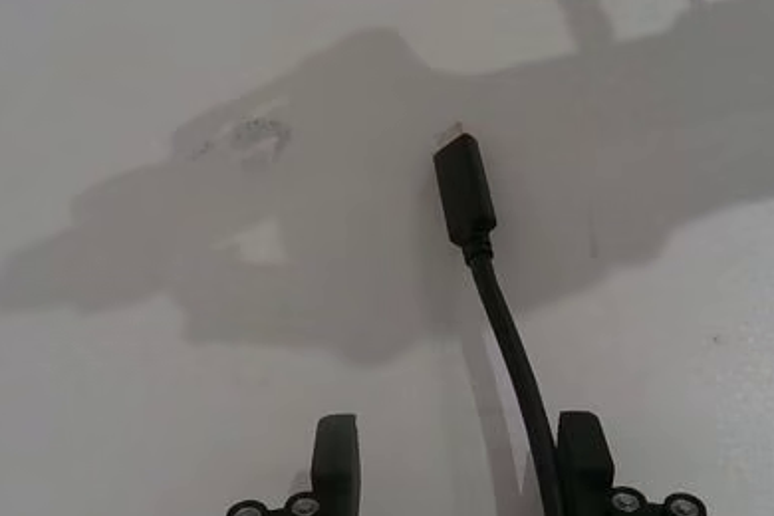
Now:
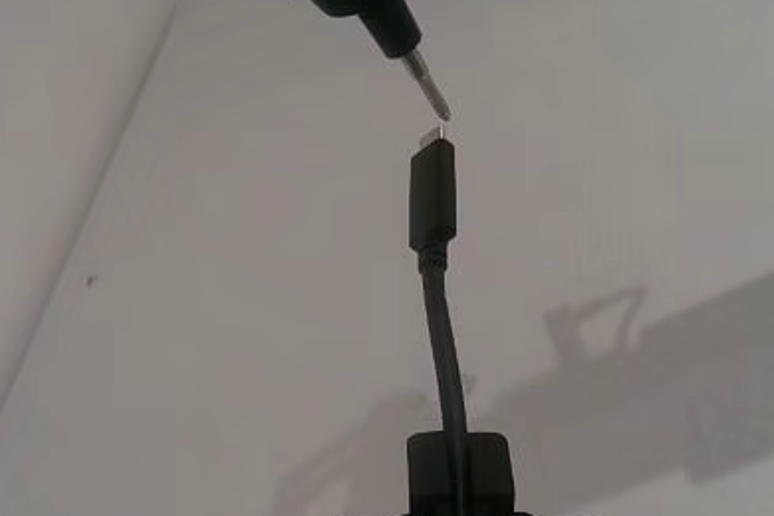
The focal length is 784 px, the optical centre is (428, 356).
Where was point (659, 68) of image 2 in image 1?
out of view
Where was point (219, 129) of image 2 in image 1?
out of view
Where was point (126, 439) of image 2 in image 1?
out of view
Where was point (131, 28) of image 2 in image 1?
out of view
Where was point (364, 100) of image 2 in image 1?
out of view
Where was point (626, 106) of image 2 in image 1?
out of view
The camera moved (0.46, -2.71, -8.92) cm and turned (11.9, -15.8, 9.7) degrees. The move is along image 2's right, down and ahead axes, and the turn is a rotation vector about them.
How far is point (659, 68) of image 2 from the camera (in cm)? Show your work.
Match in image 1: out of view, so can't triangulate
Estimated depth ≈ 38.2 cm
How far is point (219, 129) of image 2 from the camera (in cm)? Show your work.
Match in image 1: out of view, so can't triangulate
Estimated depth ≈ 53.3 cm
